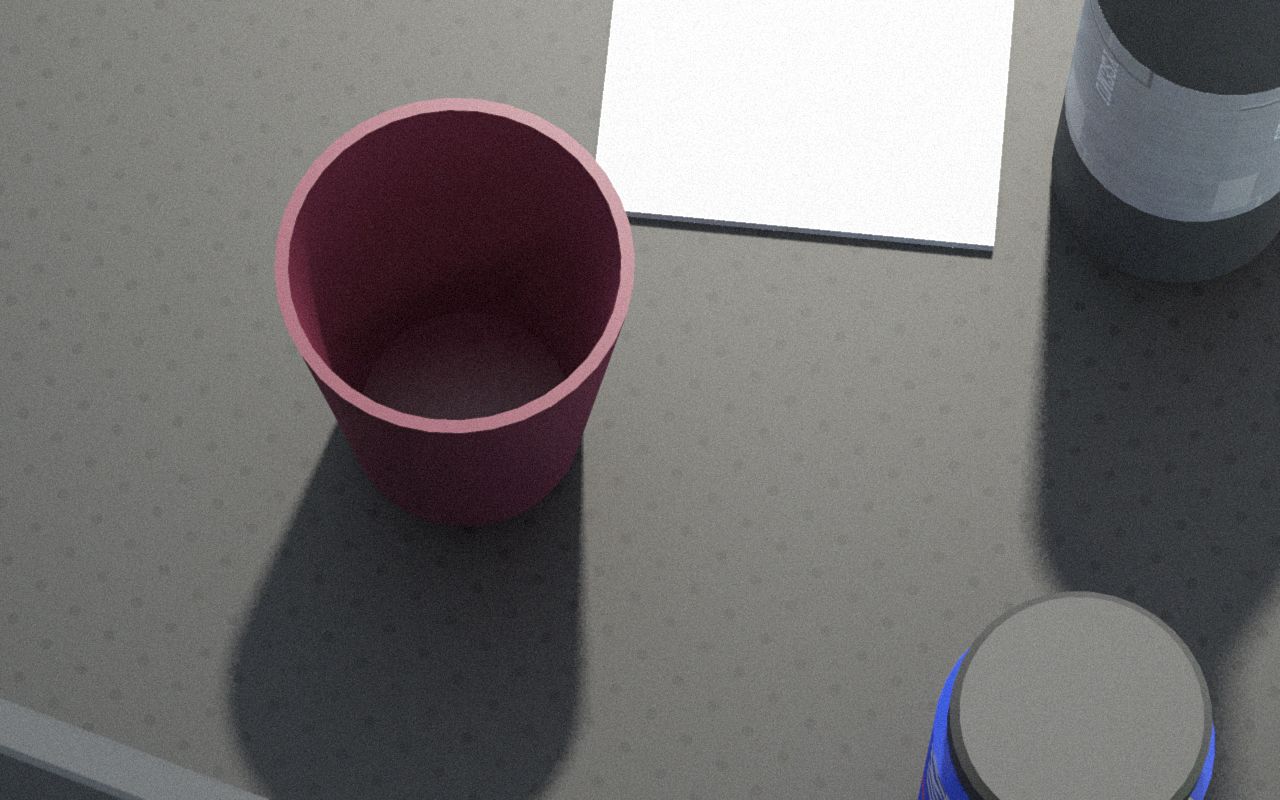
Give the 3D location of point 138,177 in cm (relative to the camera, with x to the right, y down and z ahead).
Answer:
(-12.3, -5.5, 126.8)

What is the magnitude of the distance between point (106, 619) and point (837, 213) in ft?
0.666

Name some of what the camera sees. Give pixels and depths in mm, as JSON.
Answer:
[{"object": "cup", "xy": [457, 300], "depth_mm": 1246}]

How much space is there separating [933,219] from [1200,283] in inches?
2.63

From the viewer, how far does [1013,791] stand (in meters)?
1.113

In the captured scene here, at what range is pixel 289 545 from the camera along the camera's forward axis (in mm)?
1236

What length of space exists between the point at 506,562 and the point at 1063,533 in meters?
0.133

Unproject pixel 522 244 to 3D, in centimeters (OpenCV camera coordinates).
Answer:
(-2.8, -3.6, 121.4)

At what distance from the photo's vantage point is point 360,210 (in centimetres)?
118.9

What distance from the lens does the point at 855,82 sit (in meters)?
1.274

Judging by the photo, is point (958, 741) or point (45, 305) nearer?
point (958, 741)

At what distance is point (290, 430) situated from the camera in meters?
1.246

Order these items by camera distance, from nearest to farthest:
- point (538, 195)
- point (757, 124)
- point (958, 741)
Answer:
point (958, 741) → point (538, 195) → point (757, 124)

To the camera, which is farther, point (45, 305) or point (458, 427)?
point (45, 305)

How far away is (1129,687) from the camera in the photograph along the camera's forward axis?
1122 millimetres

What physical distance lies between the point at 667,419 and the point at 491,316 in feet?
0.162

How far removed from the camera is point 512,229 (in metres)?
1.210

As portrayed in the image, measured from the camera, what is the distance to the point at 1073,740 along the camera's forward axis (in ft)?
3.666
